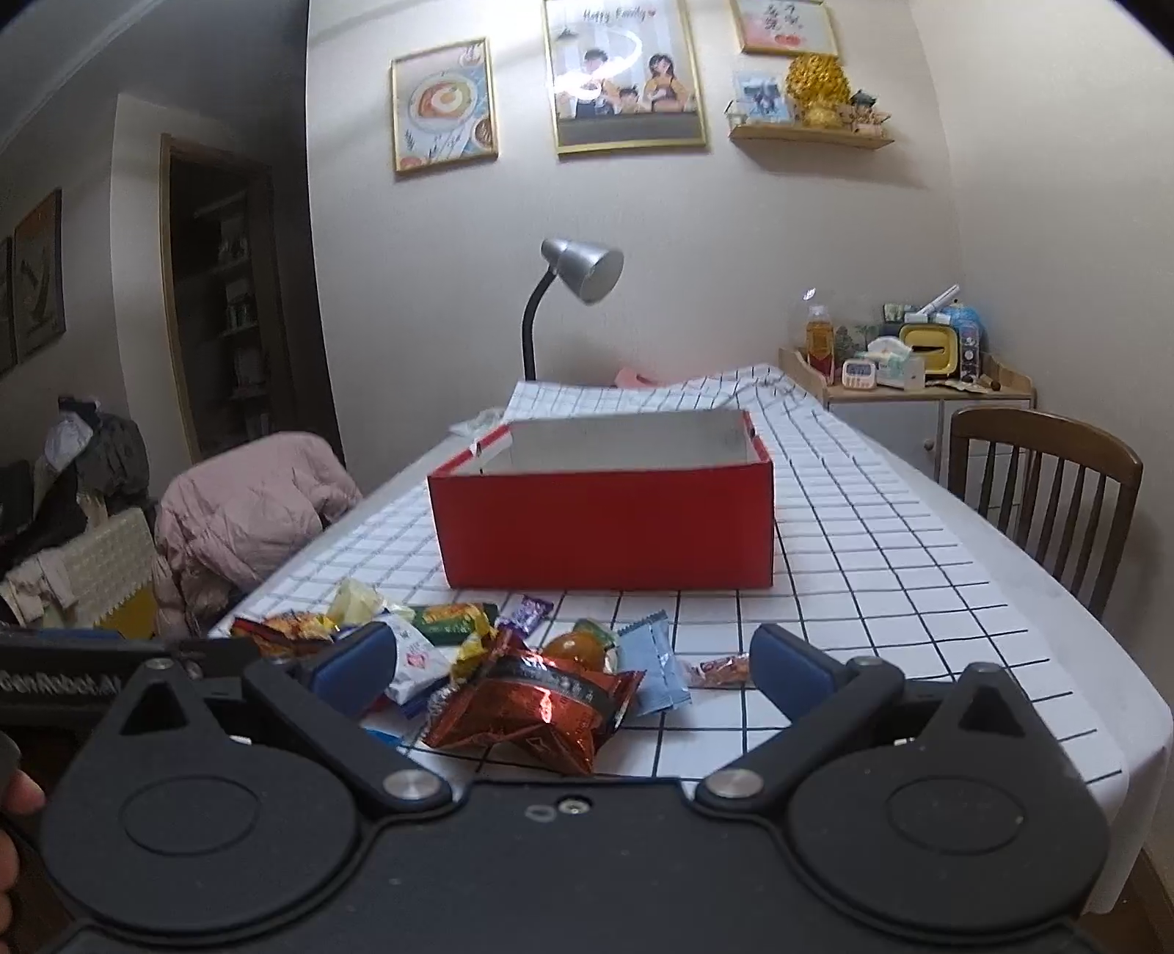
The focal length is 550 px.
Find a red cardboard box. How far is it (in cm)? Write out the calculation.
Pixel: (625, 501)
Endpoints: (432, 506), (772, 498)
Size in the image = √((772 - 432)² + (506 - 498)²) = 340 px
Physical size ≈ 27.5 cm
Depth = focal length · physical size / size in the image = 550 · 27.5 / 340 = 44.5 cm
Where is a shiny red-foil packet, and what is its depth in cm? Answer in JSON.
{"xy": [560, 710], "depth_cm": 24.8}
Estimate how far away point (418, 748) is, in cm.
28.7
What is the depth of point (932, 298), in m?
1.21
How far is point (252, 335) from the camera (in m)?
2.92
